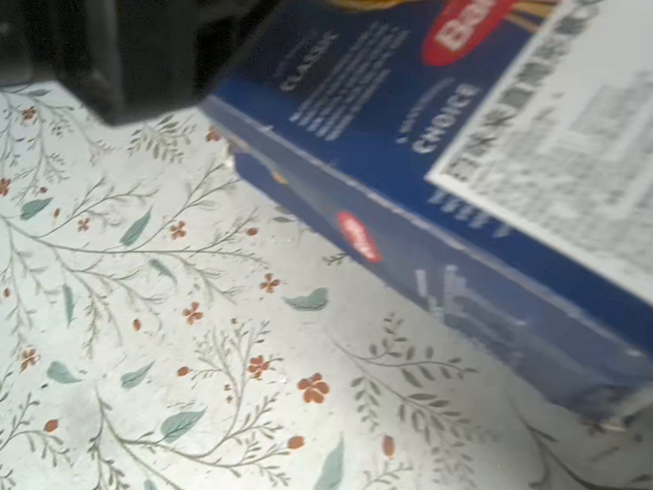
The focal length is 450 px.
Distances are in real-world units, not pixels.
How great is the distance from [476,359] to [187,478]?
6.74 inches

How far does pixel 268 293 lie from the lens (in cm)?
28.0

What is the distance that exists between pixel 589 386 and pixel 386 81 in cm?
10.5

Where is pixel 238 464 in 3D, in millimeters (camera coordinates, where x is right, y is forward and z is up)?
(-51, 239, -116)

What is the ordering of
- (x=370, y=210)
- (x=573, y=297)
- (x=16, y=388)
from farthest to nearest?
(x=16, y=388) → (x=370, y=210) → (x=573, y=297)

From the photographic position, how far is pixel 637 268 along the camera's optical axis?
11.5 centimetres

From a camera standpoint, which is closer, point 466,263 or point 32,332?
point 466,263

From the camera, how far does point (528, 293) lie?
0.395 feet

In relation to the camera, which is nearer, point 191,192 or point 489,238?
point 489,238

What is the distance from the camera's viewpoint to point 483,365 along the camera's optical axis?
0.794ft

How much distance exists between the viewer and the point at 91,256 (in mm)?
319

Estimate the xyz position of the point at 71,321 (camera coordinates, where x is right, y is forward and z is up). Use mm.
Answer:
(-186, 299, -52)

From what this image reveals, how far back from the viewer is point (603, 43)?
0.455 ft

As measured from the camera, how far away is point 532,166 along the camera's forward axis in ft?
0.427

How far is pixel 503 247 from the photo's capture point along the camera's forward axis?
0.407ft

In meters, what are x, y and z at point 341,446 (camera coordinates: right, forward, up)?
(0.006, 0.236, -0.101)

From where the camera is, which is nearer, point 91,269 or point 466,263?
point 466,263

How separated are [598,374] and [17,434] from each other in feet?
1.076

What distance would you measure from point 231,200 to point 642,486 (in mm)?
262

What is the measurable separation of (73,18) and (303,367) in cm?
21.3

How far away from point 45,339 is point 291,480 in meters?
0.204

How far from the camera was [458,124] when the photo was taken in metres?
0.141

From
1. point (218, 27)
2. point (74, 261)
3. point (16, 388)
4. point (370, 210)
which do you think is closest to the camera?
point (218, 27)
